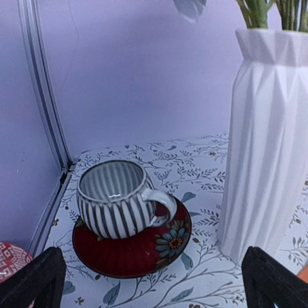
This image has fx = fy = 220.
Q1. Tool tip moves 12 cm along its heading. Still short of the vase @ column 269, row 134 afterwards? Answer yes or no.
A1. no

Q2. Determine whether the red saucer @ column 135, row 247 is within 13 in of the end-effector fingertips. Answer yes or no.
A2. yes

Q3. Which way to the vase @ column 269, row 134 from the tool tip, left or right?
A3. Should be right.

